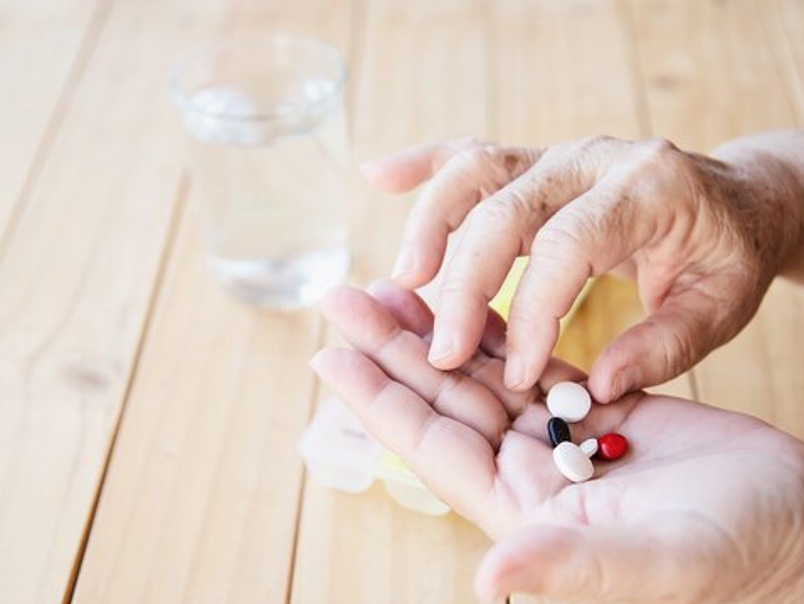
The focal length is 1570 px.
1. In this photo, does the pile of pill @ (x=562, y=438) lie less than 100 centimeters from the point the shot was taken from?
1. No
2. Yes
2. Yes
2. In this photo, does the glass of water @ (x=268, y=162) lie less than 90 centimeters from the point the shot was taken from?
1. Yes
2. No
1. Yes
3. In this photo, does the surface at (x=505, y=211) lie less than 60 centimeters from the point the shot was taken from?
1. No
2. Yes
2. Yes
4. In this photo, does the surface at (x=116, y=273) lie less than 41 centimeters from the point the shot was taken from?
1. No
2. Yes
1. No
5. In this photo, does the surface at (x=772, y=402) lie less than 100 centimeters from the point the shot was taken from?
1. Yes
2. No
1. Yes
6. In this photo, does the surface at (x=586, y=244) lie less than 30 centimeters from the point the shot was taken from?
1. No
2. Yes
1. No
